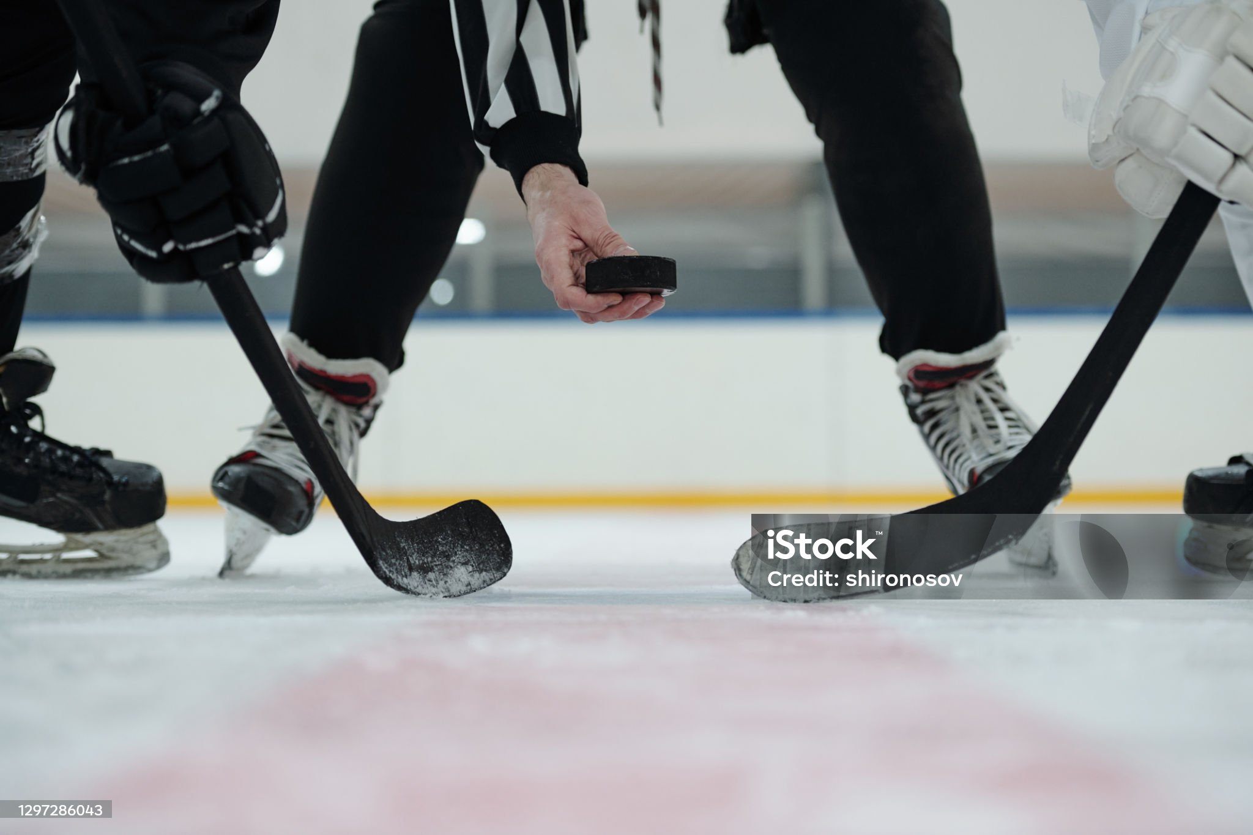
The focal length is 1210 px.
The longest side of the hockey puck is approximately 7 cm.
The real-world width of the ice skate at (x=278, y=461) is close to 12 cm.
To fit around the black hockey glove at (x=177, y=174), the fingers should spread 19 cm.
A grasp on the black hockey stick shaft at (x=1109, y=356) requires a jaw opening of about 3 cm.
